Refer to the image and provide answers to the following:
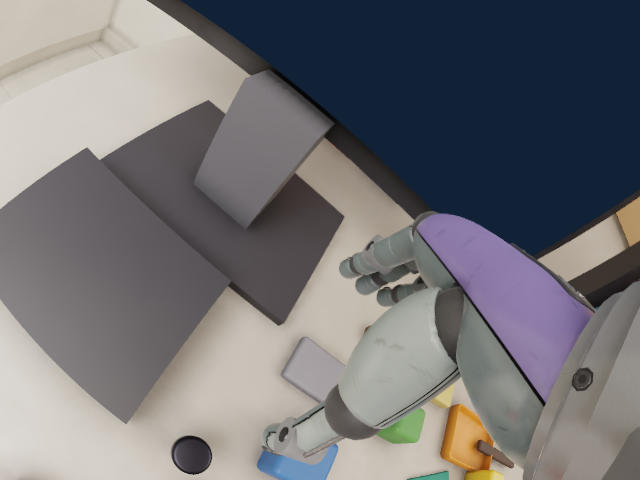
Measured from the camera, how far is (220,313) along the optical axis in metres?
0.334

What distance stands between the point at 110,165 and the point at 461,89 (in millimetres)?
378

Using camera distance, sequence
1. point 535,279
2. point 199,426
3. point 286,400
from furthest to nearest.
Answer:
1. point 286,400
2. point 199,426
3. point 535,279

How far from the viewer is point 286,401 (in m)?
0.325

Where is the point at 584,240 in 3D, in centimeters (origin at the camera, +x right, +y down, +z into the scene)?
(122.4, 0.2, 111.8)

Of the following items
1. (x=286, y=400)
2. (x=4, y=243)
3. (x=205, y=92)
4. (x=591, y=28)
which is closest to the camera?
(x=591, y=28)

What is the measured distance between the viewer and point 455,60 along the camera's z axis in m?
0.209

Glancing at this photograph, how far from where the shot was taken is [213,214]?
14.66 inches

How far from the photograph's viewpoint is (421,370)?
7.5cm

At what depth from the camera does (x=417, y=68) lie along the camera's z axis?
0.741ft

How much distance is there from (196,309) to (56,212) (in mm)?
167

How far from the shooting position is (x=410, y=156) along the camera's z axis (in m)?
0.279

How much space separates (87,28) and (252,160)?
1.872 metres

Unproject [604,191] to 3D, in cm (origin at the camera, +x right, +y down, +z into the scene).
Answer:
(26.5, -4.5, 21.0)

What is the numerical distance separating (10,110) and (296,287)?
476 mm

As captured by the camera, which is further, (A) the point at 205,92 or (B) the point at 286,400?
(A) the point at 205,92

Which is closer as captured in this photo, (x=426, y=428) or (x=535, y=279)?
(x=535, y=279)

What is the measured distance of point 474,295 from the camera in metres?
0.070

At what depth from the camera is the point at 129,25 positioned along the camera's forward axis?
1.282 metres

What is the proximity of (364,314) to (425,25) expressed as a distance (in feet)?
1.235

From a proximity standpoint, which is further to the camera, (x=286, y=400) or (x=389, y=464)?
(x=389, y=464)

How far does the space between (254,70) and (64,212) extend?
0.239 m

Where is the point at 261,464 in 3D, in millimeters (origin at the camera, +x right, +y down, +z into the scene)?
(-58, 221, 256)
